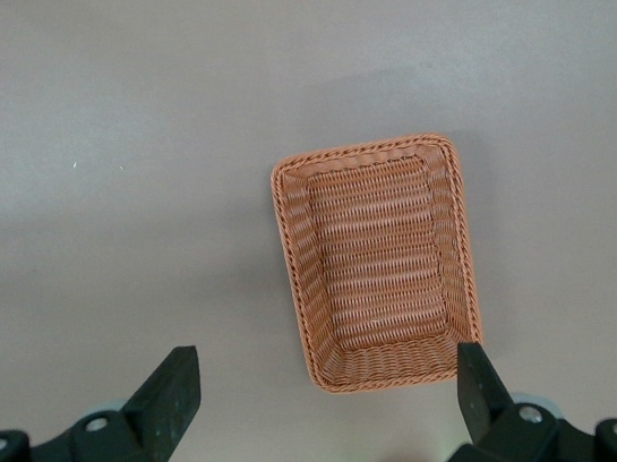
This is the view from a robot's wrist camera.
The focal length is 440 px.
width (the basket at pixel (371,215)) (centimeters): 24.3
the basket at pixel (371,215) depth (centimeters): 63.2
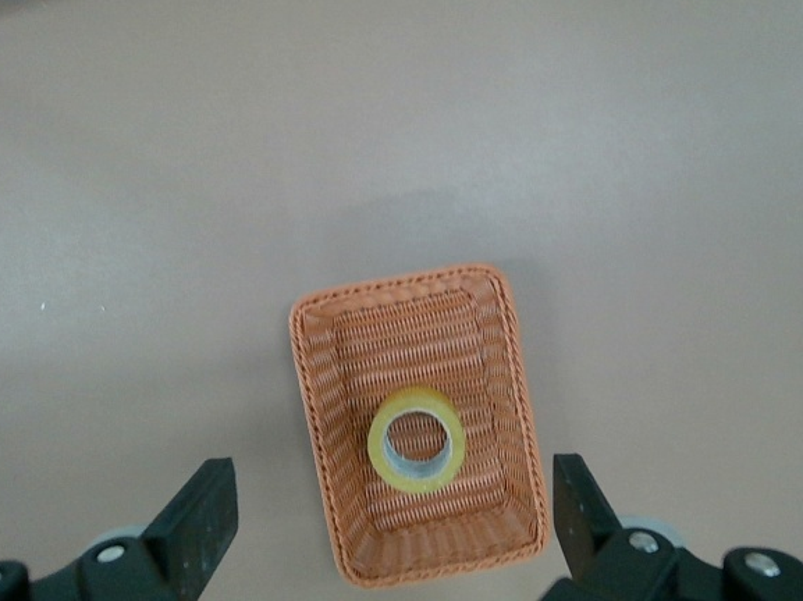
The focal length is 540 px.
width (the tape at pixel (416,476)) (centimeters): 10.8
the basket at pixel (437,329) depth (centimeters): 64.7
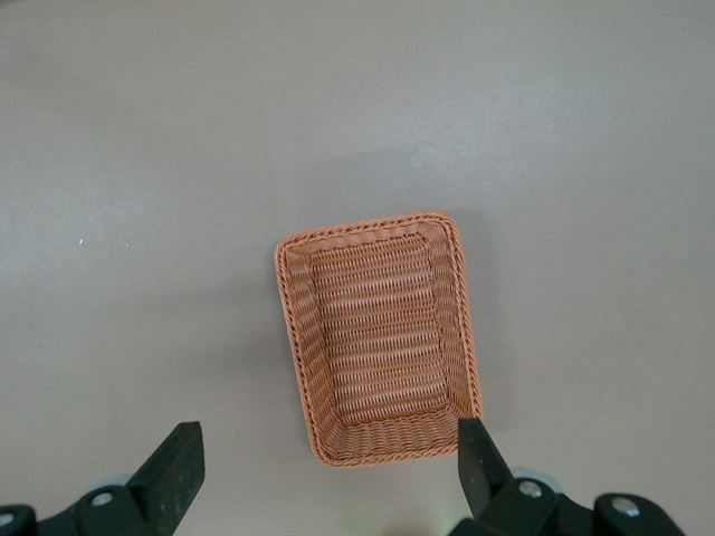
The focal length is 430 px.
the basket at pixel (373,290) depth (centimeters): 63.1
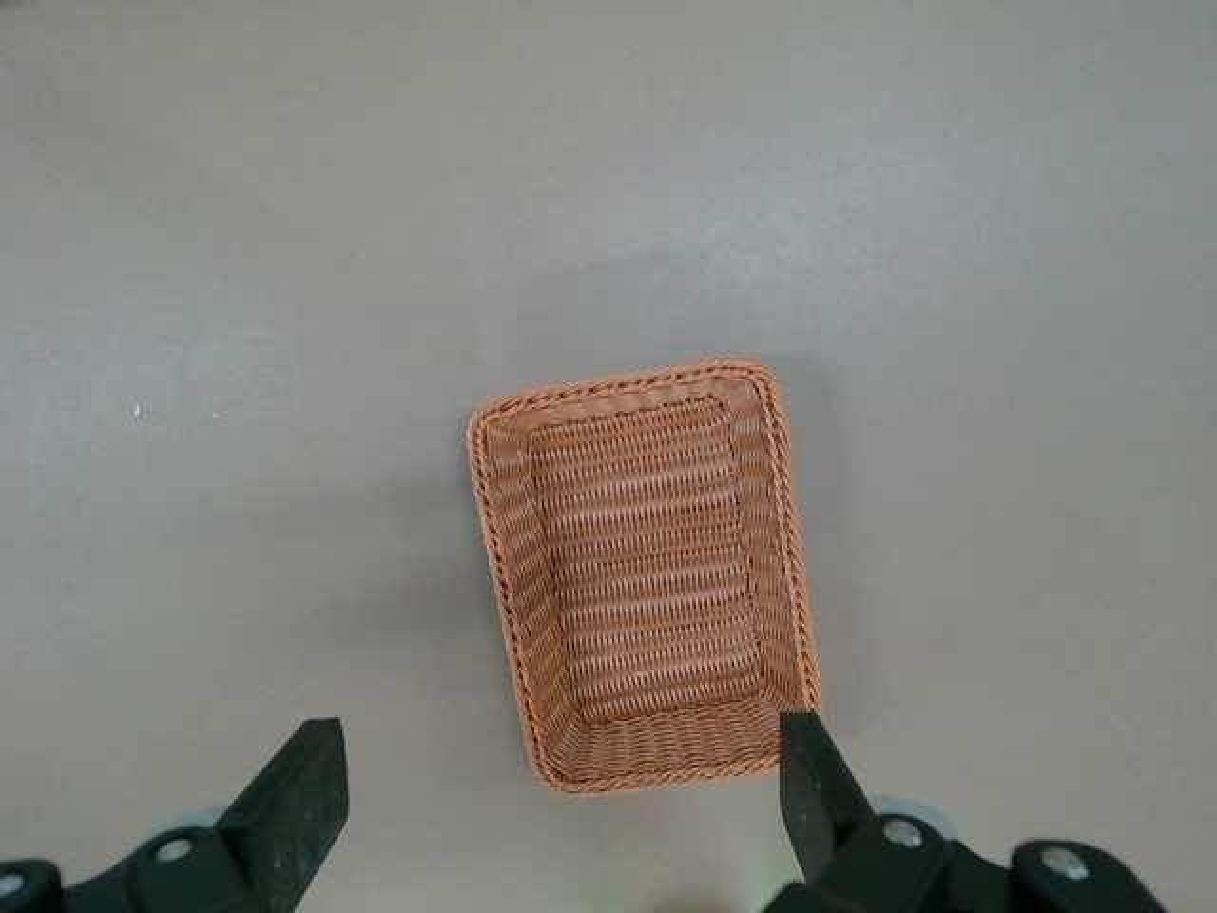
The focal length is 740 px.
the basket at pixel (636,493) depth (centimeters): 63.1
